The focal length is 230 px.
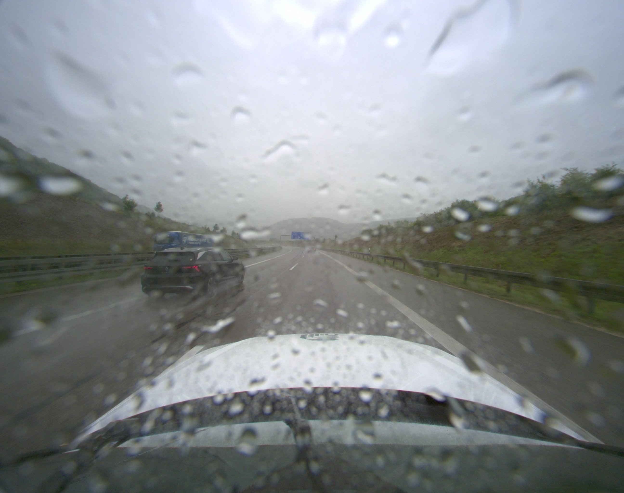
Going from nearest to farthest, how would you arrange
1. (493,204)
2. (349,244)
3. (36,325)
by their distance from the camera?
(36,325), (493,204), (349,244)

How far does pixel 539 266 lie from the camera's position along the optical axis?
948cm

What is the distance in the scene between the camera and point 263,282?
9.94m

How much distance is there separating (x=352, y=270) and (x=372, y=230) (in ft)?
153

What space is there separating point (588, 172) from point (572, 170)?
0.77 m

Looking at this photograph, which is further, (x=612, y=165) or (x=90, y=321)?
(x=612, y=165)

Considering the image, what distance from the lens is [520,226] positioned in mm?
14047

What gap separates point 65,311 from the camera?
433 cm

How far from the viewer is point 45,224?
3522 centimetres

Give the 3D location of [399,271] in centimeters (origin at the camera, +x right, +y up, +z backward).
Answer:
(464, -147, -1305)

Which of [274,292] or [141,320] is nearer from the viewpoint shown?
[141,320]

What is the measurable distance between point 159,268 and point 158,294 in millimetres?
719

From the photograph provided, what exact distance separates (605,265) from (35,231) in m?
53.7

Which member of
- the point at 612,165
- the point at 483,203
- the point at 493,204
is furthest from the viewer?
the point at 483,203

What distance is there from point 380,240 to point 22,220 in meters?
53.7

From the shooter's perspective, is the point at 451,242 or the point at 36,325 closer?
the point at 36,325

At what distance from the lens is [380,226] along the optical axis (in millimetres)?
47514

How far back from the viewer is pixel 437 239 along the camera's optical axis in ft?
72.6

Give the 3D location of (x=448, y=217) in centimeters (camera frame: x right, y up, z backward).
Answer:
(1434, 296, -2530)

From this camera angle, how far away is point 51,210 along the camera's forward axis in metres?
40.8

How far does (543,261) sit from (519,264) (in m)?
0.78

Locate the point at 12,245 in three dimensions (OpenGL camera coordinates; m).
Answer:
(-33.70, -0.01, -25.87)

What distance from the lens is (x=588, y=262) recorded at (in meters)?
8.11
